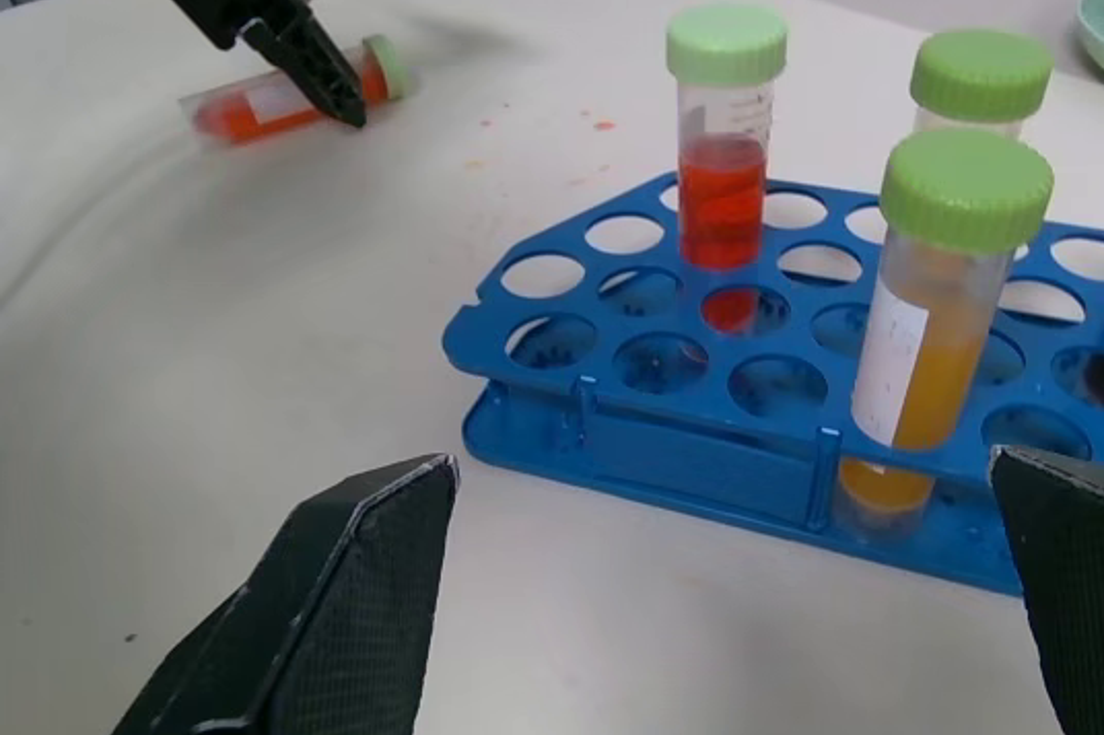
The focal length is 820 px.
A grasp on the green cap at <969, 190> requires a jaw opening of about 1.3 in.
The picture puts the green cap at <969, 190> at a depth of 6.4 in.
